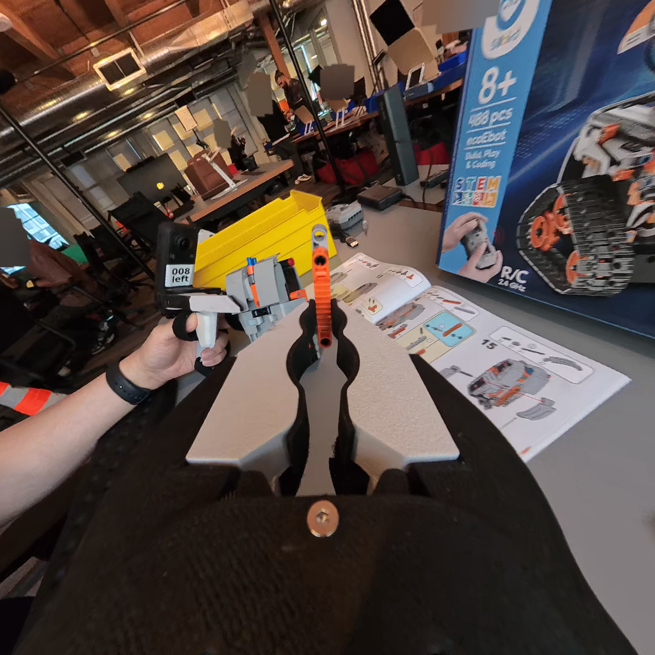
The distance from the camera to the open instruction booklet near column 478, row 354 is 0.233 m.
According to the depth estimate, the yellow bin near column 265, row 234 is 0.442 m from the camera.
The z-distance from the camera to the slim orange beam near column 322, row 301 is 0.135 m.
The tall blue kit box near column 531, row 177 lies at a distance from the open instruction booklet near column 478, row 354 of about 0.140 m.
